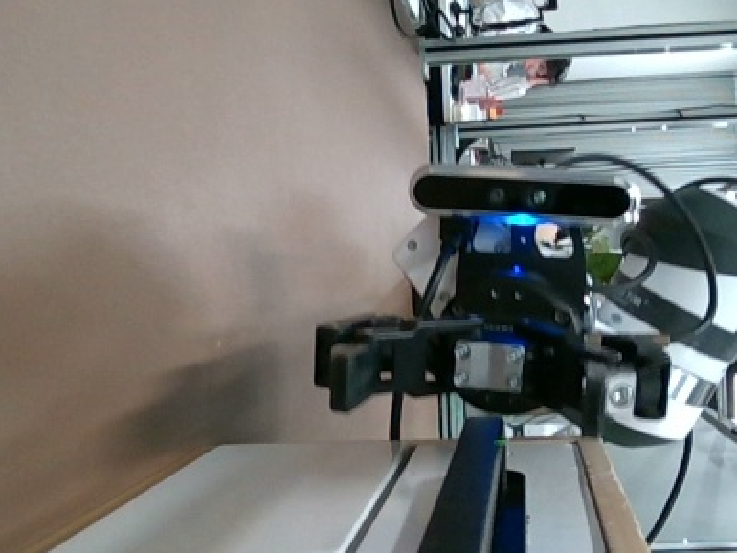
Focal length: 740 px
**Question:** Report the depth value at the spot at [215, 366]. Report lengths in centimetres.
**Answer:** 42.4 centimetres

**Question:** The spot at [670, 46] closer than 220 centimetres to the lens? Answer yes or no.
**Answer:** yes

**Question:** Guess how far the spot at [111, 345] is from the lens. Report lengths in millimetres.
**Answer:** 323 millimetres

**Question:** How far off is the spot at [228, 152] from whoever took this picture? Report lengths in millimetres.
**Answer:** 460 millimetres

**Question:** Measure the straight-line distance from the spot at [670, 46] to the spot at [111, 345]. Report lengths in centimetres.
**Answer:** 126.3 centimetres

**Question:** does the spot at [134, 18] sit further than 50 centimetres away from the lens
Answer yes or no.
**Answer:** no

